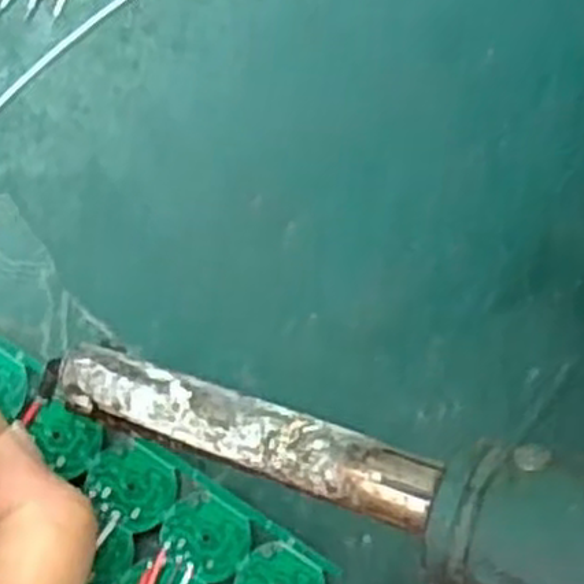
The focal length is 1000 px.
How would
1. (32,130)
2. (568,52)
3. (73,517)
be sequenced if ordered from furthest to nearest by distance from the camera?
(568,52) > (32,130) > (73,517)

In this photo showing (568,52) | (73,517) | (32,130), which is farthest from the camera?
(568,52)

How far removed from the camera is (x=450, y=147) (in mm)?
272

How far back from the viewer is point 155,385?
0.19 metres

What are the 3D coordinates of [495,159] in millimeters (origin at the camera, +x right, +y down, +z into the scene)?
(53, -34, 273)

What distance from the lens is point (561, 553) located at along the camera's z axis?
0.15 m

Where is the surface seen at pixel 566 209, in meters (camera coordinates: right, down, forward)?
(0.072, -0.021, 0.274)

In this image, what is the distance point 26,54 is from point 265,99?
6.1cm

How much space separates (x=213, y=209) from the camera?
25.5cm

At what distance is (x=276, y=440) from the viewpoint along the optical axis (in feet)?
0.59

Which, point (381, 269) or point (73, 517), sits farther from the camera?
point (381, 269)

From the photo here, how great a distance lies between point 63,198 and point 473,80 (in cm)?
11.2

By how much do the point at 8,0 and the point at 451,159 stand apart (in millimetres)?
120

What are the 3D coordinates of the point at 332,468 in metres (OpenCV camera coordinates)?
(0.007, 0.031, 0.174)

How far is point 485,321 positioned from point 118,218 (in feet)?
0.32

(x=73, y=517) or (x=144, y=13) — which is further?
(x=144, y=13)

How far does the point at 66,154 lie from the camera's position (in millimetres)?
248

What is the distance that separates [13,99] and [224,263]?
66mm

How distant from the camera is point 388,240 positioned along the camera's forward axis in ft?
0.87

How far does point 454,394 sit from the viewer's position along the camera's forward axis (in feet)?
0.85

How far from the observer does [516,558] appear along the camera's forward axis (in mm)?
152
